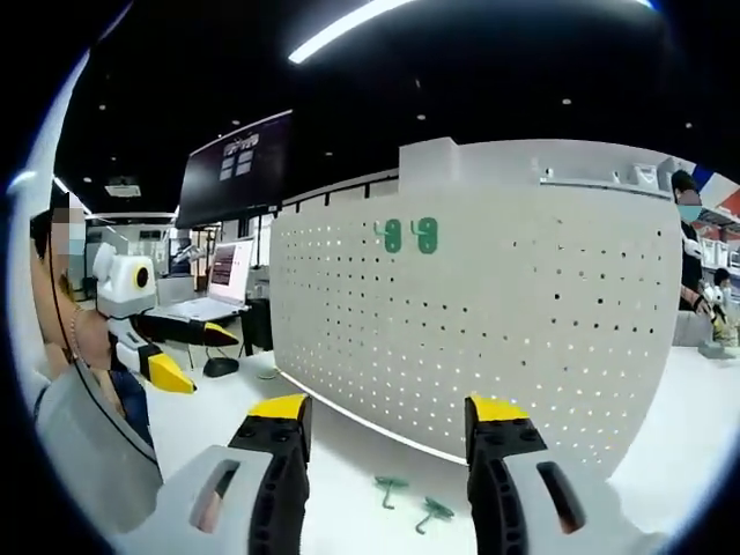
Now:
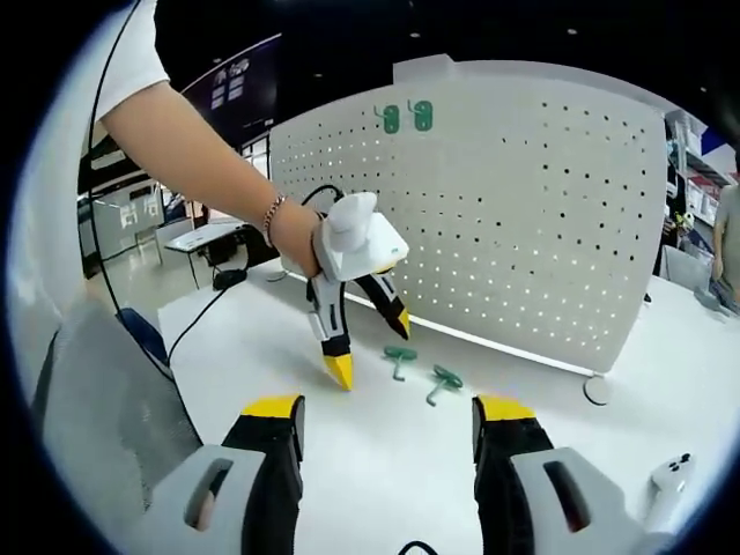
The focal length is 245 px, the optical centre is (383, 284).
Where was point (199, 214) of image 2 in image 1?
[203, 273]
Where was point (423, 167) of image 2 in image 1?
[425, 294]
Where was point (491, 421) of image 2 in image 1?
on the gripper
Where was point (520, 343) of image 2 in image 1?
hidden
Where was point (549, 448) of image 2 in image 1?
on the gripper
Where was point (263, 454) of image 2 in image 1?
on the gripper
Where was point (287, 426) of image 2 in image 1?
on the gripper
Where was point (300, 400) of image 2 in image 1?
on the gripper
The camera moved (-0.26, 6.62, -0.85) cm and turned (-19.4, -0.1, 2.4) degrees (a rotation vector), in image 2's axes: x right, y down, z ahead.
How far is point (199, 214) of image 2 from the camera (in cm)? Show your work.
Match in image 1: (203, 273)
Lens distortion: too large to triangulate
Depth by eye: about 363.3 cm
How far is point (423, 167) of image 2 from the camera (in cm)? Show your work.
Match in image 1: (425, 294)
Lens distortion: too large to triangulate
Depth by eye: about 29.6 cm
